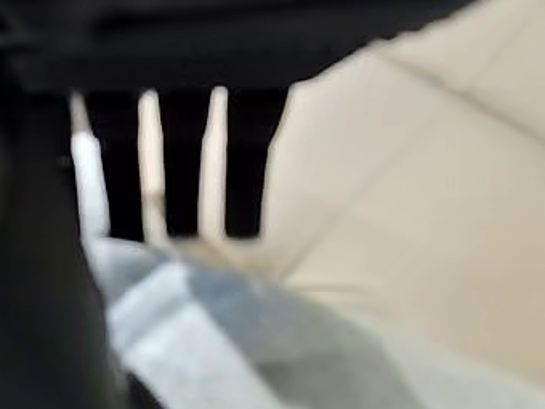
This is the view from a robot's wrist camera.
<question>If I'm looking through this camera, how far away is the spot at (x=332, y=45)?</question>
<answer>About 66 millimeters</answer>
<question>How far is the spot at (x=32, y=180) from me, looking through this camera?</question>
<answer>About 67 millimeters</answer>
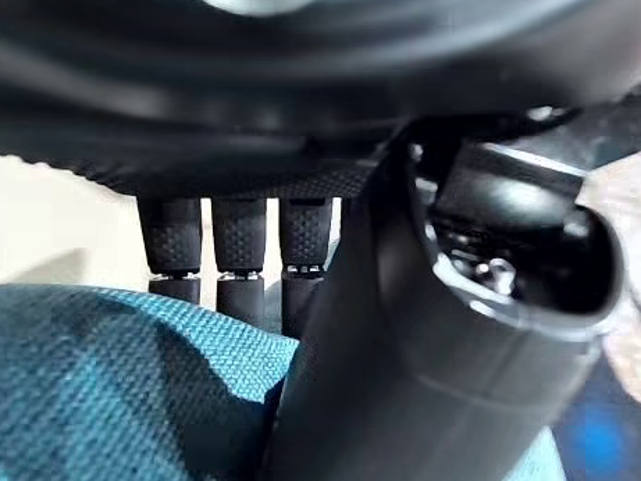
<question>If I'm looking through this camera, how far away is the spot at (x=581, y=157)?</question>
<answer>About 68 millimeters</answer>
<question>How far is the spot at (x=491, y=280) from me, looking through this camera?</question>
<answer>About 68 millimeters</answer>
